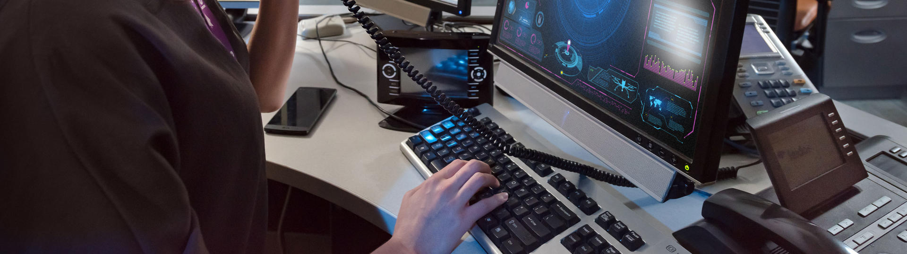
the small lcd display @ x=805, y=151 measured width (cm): 7.8
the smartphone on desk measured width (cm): 7.5
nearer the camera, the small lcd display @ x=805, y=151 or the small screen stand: small lcd display
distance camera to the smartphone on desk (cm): 118.6
